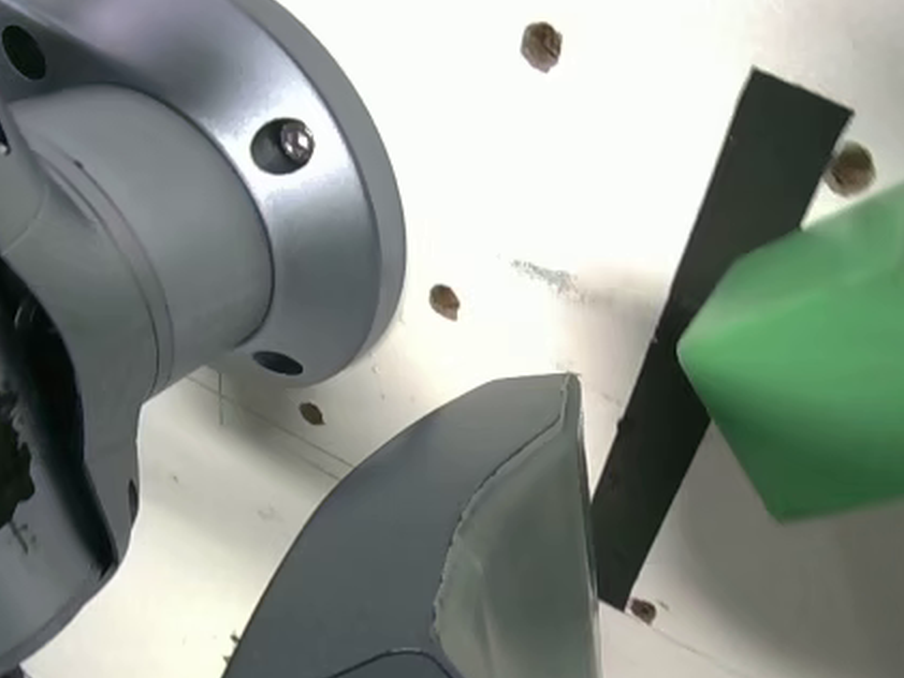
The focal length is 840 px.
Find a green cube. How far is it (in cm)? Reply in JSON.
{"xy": [842, 357], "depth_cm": 13.1}
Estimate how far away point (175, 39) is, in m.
0.175
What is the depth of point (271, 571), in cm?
31.7
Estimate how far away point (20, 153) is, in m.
0.138
